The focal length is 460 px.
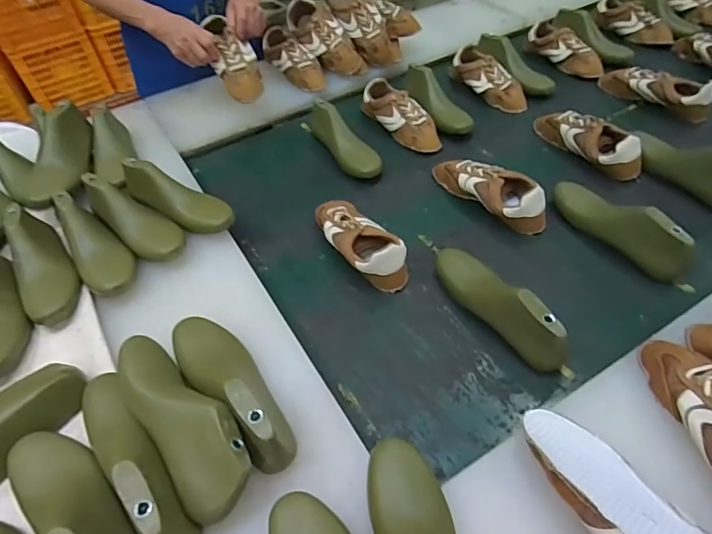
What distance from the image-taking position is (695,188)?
33.46 inches

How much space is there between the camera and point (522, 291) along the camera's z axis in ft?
2.06

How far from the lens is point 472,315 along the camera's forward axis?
708mm

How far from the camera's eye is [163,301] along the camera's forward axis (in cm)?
69.5

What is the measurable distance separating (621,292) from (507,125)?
49.7 cm

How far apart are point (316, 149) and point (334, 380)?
1.884ft

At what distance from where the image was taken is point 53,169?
2.782 feet

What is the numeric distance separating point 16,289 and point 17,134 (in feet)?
1.70

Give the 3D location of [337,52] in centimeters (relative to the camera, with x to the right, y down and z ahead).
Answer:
(-4.3, -51.4, 111.4)

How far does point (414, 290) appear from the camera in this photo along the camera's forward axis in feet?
2.46

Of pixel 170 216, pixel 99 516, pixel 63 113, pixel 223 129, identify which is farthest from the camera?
pixel 223 129

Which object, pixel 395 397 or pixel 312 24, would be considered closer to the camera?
pixel 395 397

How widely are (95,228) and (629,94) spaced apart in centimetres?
114.7

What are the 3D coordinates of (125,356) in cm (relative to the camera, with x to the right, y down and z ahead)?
(-28.4, 11.0, 56.9)

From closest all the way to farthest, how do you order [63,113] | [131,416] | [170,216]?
[131,416]
[170,216]
[63,113]

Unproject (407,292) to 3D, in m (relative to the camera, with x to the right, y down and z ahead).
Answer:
(0.083, 0.042, 0.745)

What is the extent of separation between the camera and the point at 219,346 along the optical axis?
0.61m

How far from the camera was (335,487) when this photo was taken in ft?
1.69

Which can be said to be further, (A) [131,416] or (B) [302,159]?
(B) [302,159]

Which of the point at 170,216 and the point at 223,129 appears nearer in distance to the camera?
the point at 170,216

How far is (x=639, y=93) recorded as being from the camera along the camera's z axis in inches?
41.67

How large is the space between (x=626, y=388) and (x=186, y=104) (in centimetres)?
108.0
